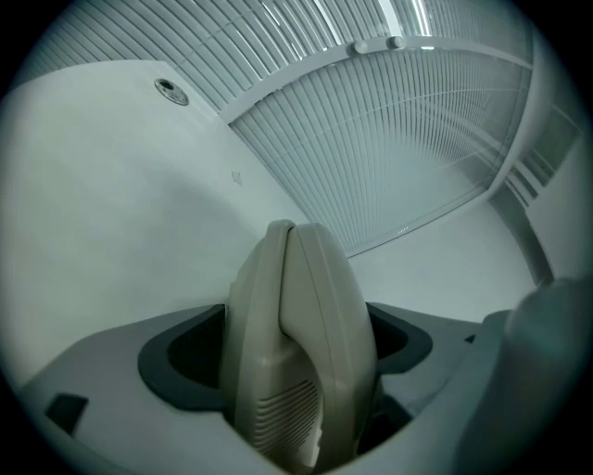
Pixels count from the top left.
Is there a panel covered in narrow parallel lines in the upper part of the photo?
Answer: Yes, there is a panel with narrow parallel lines.
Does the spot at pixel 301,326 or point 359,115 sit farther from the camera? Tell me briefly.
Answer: I'd go with point 359,115.
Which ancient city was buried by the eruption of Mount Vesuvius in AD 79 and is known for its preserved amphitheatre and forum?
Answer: Pompeii
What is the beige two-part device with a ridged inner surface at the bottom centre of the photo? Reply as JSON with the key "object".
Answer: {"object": "robot gripper"}
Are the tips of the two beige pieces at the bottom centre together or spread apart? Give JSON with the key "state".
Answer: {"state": "together"}
